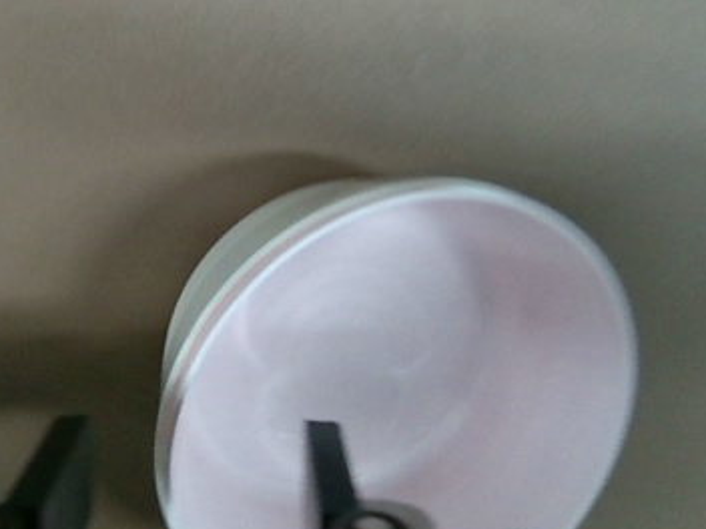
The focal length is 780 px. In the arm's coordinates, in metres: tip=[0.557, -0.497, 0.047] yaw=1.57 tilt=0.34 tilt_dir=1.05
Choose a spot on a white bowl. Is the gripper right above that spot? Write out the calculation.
White bowl: pixel (436, 315)
Going straight down, the gripper lands at: (184, 462)
Error right in the picture ≈ 0.076 m
Error up in the picture ≈ 0.017 m
Picture right, in the arm's axes = (cos(yaw), sin(yaw)) = (cos(1.57), sin(1.57)) = (0.001, 1.000)
Picture up, in the arm's axes = (-sin(yaw), cos(yaw)) = (-1.000, 0.001)
Move = error right × picture right + error up × picture up = 0.076 × (0.001, 1.000) + 0.017 × (-1.000, 0.001) = (-0.017, 0.076) m
Goal = tip + move = (0.557, -0.497) + (-0.017, 0.076) = (0.540, -0.421) m
Length of the move = √((-0.017)² + 0.076²) = 0.078 m
Lined up (within 0.02 m)? 0.078 ≥ 0.02, so no
